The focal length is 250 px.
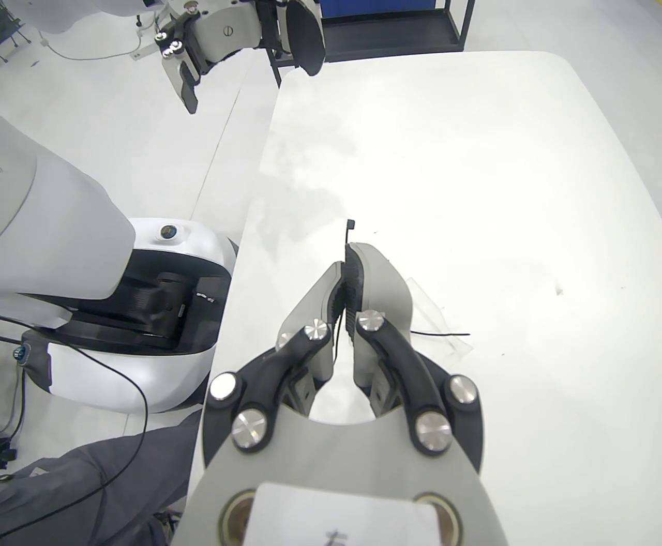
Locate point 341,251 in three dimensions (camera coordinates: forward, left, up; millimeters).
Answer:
(318, -11, 14)

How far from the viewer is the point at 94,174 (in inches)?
56.12

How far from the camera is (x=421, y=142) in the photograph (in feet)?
1.255

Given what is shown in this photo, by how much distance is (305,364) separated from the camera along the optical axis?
3.09 inches

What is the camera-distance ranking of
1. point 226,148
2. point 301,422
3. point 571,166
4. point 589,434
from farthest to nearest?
point 226,148 > point 571,166 > point 589,434 > point 301,422

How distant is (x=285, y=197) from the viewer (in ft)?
1.209

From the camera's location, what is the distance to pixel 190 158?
1409mm

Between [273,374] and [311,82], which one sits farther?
[311,82]

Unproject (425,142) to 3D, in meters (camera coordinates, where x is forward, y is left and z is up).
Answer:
(0.381, -0.144, 0.184)

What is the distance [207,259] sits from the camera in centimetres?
77.3

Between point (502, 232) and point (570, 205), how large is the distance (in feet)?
0.347

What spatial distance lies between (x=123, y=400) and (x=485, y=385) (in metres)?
0.796

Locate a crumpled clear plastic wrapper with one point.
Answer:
[437,317]

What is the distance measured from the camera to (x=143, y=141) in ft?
4.921

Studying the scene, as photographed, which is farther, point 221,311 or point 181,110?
point 181,110

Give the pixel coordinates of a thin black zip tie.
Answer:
[350,224]

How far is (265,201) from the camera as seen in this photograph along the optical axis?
37.1cm

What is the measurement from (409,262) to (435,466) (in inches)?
10.35

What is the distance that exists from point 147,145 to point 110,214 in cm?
154.9
